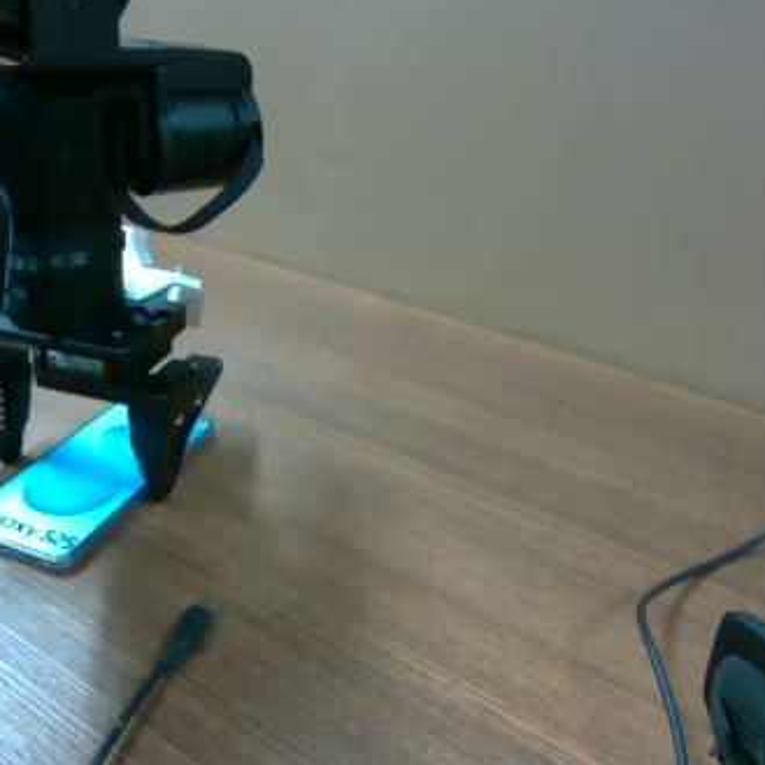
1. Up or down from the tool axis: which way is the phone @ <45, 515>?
Down
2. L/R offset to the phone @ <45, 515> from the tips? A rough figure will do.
Left: 0.15 m
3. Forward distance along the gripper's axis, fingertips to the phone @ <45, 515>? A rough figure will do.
0.24 m
